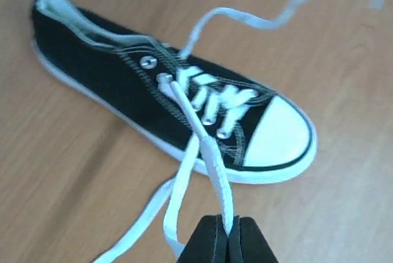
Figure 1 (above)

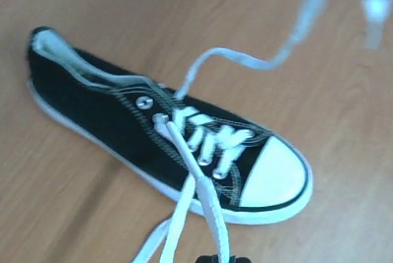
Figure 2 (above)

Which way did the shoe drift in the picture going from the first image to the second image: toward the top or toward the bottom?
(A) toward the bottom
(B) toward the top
(A) toward the bottom
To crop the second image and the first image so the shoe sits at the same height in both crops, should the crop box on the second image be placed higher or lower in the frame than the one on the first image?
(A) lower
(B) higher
(A) lower
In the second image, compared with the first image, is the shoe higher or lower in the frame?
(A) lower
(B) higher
(A) lower
